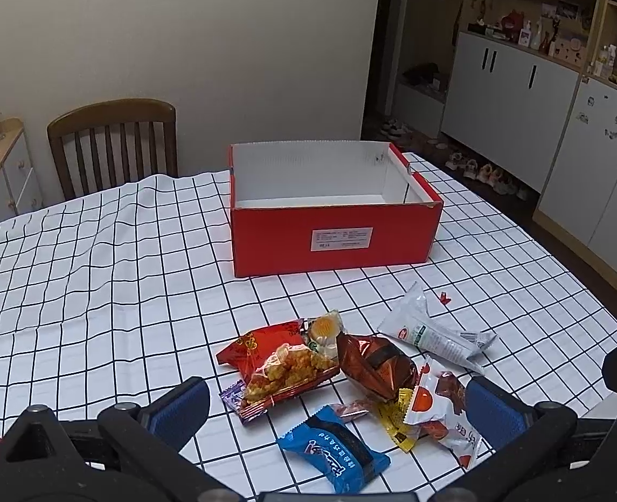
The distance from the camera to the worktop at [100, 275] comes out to 0.52 meters.
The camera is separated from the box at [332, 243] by 0.52 meters.
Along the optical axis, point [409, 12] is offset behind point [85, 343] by 2.34 meters.
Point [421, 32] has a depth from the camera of 2.89 meters.
